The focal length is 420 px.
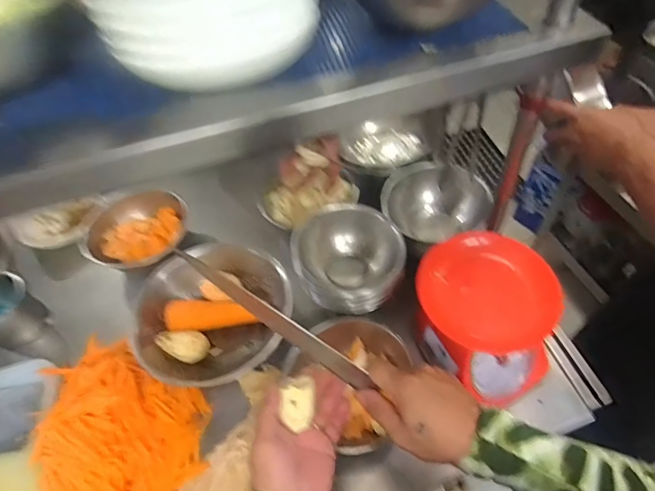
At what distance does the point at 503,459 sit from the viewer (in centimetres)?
34.5

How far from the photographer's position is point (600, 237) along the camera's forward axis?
124.6cm

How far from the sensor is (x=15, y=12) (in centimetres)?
36.6

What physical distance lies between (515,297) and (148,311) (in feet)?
1.794

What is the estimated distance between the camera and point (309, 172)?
699 millimetres

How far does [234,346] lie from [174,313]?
10.3 centimetres

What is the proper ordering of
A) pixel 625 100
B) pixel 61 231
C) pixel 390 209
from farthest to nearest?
pixel 625 100, pixel 61 231, pixel 390 209

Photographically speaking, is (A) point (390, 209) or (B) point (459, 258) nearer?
(B) point (459, 258)

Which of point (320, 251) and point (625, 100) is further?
point (625, 100)

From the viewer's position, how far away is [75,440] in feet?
1.784

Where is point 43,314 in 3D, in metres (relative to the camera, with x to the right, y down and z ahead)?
(-0.458, 0.112, 0.725)

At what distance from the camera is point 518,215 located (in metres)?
1.669

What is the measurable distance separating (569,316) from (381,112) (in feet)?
3.991

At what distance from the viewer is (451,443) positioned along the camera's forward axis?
35.8cm

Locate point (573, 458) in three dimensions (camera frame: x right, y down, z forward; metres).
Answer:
(0.210, 0.182, 0.343)

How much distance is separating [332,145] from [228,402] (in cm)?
43.1

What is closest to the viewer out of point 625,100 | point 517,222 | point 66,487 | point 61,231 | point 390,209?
point 66,487

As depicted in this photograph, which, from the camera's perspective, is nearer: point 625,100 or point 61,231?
point 61,231

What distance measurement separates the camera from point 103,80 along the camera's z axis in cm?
36.9

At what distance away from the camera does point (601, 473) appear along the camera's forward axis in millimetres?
334

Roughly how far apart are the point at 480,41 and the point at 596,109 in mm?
213

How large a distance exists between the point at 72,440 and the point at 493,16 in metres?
0.670

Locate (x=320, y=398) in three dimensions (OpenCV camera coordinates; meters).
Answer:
(-0.007, 0.169, 0.466)
